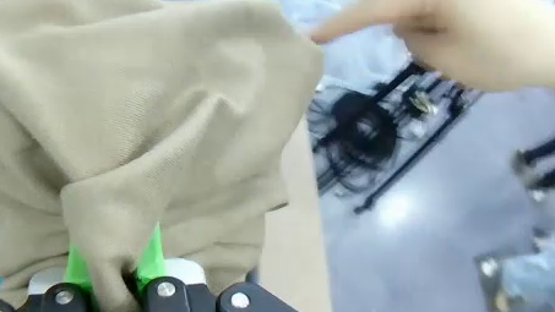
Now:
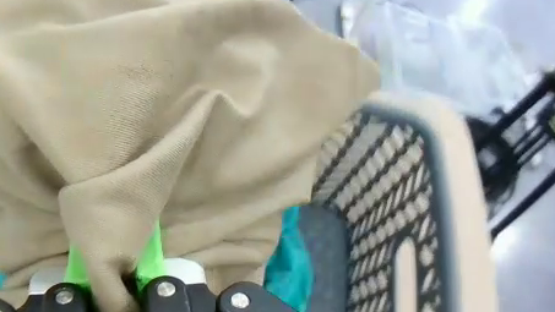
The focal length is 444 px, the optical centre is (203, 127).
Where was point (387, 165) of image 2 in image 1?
hidden
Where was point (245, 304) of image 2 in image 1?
on the gripper
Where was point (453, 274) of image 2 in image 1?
hidden
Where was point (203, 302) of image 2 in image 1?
on the gripper
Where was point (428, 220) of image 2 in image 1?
hidden
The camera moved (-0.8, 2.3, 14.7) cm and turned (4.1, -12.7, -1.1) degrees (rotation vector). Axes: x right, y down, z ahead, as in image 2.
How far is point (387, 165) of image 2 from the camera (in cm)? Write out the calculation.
In image 1: hidden, so can't triangulate
Depth by eye: about 27.8 cm
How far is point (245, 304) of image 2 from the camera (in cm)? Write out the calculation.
In image 1: it moves with the camera, so can't triangulate
Depth by eye: about 9.4 cm
